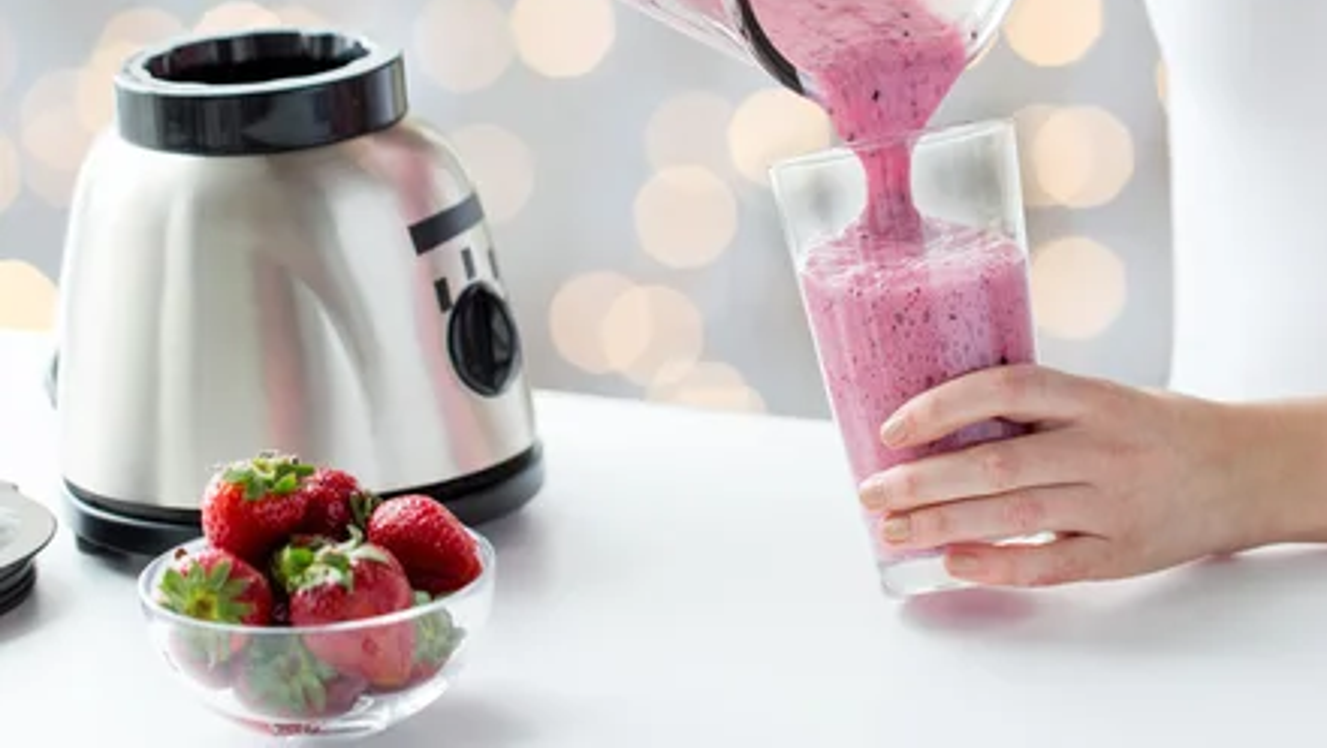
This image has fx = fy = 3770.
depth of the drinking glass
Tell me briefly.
Estimated at 1.24 m.
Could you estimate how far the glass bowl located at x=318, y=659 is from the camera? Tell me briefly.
Around 1.16 m.
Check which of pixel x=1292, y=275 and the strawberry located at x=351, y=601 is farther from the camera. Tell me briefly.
Pixel x=1292, y=275 is the farther one.
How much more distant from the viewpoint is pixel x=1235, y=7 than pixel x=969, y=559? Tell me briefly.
0.30 m behind.
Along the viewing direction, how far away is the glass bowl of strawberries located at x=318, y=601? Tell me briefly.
Maybe 1.16 m.
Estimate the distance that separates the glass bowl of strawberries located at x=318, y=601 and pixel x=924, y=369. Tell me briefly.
Estimated: 0.22 m.
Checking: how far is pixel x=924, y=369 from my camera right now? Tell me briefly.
About 1.25 m from the camera.
